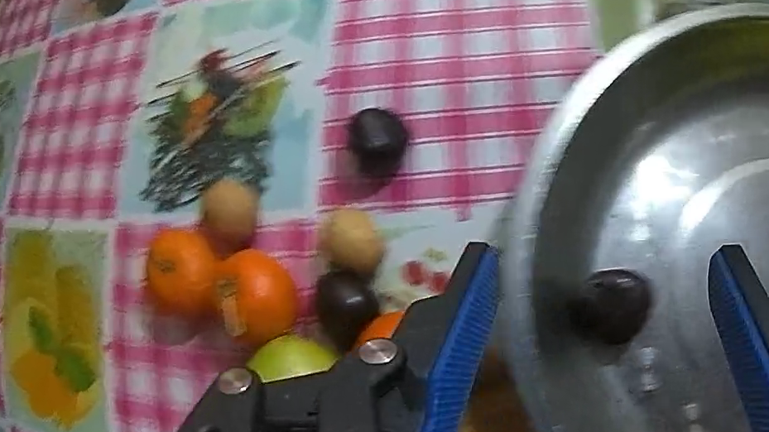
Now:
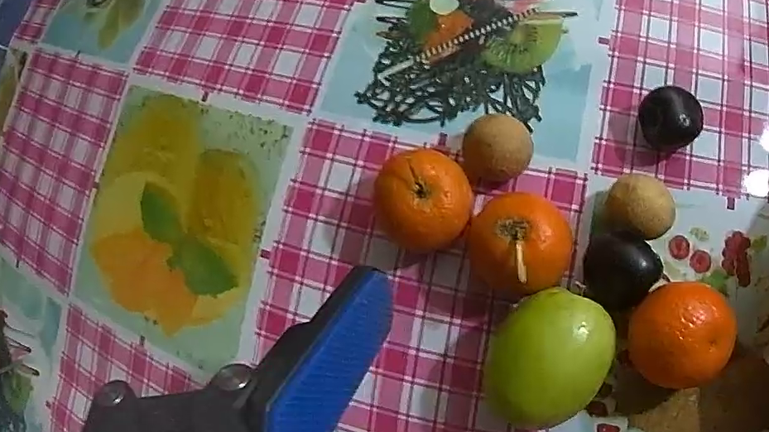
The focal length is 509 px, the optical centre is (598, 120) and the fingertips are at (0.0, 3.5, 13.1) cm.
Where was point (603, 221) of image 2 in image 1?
[335, 262]
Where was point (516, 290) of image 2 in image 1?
[249, 343]
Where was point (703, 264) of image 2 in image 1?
[442, 285]
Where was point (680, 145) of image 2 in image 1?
[394, 167]
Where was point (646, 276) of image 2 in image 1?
[359, 311]
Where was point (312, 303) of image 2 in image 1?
[141, 383]
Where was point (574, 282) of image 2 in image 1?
[310, 327]
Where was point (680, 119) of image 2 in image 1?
[374, 142]
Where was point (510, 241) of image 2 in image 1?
[224, 300]
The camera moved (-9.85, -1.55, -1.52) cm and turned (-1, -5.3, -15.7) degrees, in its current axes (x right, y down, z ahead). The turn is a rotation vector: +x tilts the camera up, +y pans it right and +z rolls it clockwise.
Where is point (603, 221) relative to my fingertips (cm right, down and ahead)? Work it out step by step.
In image 1: (335, 262)
Lens distortion: too large to triangulate
Depth ≈ 19.9 cm
Right of the camera = (x − centre x) × depth / focal length = (603 − 598) × 19.9 / 509 = 0.2 cm
Down from the camera = (y − centre y) × depth / focal length = (221 − 120) × 19.9 / 509 = 3.9 cm
From the fingertips = (right, down, depth) − fingertips = (0.2, 3.9, 19.9) − (0.0, 3.5, 13.1) = (0.2, 0.4, 6.8) cm
Between the fingers? no
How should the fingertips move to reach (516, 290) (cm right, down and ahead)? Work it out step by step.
In image 1: (249, 343)
Lens distortion: too large to triangulate
Depth ≈ 16.3 cm
Right of the camera ≈ -2.8 cm
Down from the camera ≈ 5.7 cm
From the fingertips = (right, down, depth) − fingertips = (-2.8, 5.7, 16.3) − (0.0, 3.5, 13.1) = (-2.8, 2.2, 3.2) cm
Between the fingers? no
